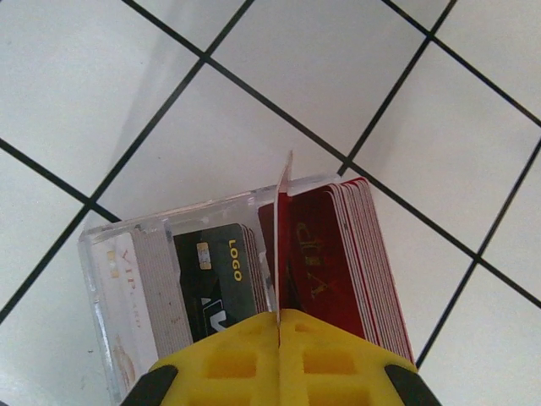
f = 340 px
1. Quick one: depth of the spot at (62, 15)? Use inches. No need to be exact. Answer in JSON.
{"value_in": 7}
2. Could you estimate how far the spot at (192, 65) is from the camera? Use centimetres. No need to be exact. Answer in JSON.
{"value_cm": 18}
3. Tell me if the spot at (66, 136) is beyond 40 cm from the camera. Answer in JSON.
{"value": false}
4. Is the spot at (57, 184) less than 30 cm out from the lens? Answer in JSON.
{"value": true}
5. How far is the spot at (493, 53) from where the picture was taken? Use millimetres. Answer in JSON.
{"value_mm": 215}
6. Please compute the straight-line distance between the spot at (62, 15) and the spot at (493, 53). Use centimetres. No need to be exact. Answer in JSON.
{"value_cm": 26}
